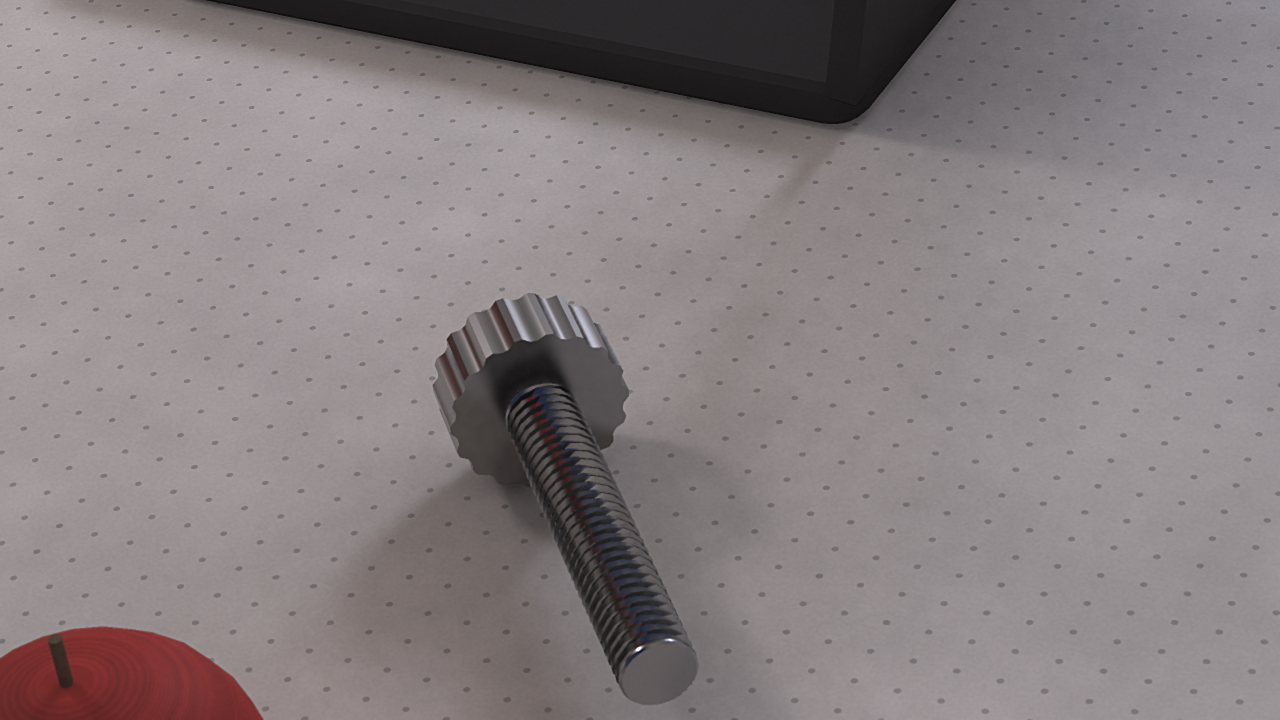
Query: Estimate the real-world distance between the bolt seen at (547, 437) and the surface at (1163, 420). Use mm. Answer in JSON.
Result: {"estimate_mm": 132}
Query: The surface at (176, 658) from the surface at (306, 645), distance, in mm? Answer in JSON.
Result: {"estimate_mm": 83}
Query: Along the viewing direction, how far away is the bolt seen at (547, 437), in mm? Answer in JSON.
Result: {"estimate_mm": 625}
Query: Checking: how far is the surface at (306, 645) from my camera right now, in mm? Answer in JSON.
Result: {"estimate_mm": 620}
